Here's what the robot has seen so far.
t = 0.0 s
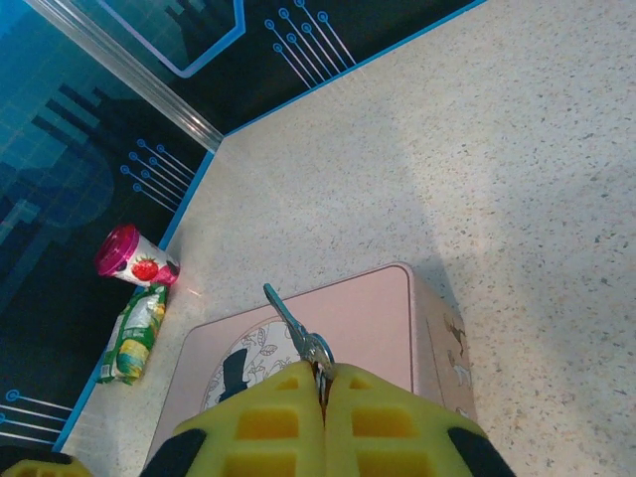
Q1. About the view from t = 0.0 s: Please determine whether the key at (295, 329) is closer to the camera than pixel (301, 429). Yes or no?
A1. No

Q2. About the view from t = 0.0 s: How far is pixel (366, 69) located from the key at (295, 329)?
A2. About 61.3cm

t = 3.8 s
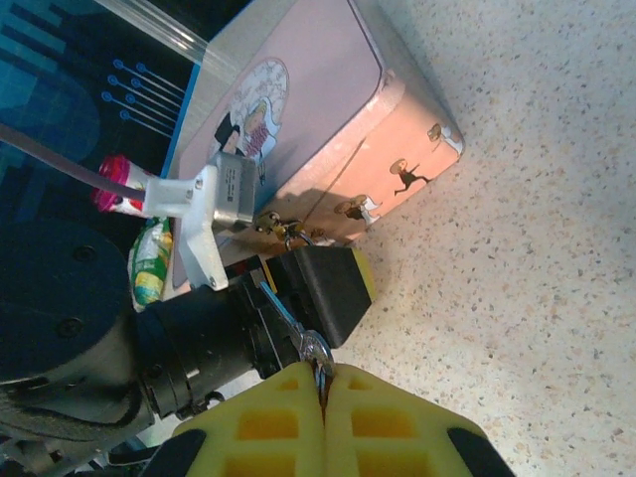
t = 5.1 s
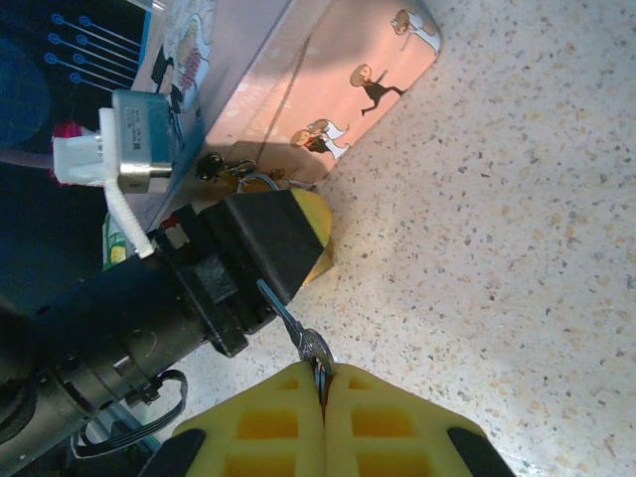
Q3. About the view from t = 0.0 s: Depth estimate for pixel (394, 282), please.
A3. About 24.3cm

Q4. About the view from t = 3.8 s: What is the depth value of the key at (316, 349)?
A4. About 8.9cm

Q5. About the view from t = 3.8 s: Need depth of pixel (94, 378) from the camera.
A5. About 11.9cm

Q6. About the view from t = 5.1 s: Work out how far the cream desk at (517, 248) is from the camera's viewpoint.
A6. About 15.9cm

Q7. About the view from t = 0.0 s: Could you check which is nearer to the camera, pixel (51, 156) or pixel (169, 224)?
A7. Pixel (51, 156)

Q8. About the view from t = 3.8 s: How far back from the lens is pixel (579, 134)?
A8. About 20.5cm

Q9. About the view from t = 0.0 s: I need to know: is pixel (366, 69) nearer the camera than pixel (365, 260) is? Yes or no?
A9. No

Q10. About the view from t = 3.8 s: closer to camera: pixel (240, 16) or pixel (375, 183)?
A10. Pixel (375, 183)

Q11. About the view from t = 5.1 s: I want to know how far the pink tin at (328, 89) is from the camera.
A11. About 19.8cm

